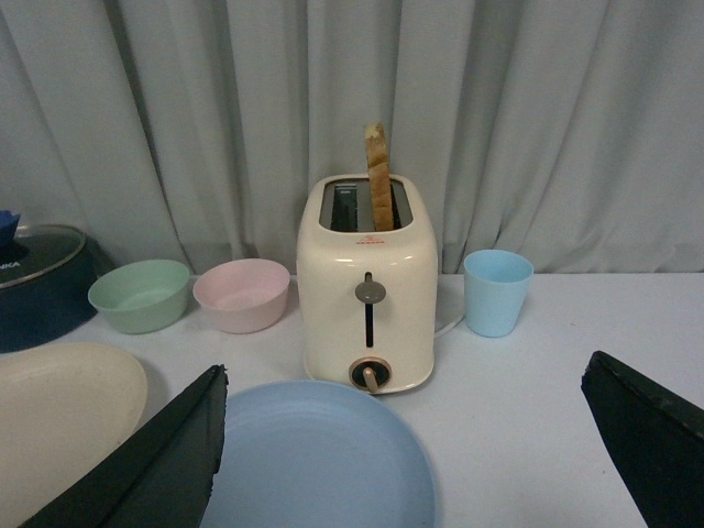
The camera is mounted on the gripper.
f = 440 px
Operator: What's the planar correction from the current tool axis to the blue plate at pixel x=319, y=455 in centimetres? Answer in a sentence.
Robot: Getting the TCP in line with the blue plate at pixel x=319, y=455 takes 4 cm left and 25 cm down.
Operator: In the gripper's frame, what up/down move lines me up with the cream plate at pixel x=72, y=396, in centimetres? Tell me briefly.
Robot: It's 26 cm down in the gripper's frame.
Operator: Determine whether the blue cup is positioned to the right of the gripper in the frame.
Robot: Yes
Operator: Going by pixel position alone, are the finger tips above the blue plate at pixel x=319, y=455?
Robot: Yes.
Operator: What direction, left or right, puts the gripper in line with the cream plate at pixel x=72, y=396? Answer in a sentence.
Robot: Relative to the end effector, the cream plate at pixel x=72, y=396 falls on the left.
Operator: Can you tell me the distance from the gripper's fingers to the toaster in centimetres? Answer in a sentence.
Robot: The gap from the gripper tips to the toaster is around 25 cm.
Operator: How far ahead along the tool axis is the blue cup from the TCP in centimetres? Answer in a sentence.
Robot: Counting only the direction the gripper points, the blue cup is ahead of the jaw tips by 32 cm.
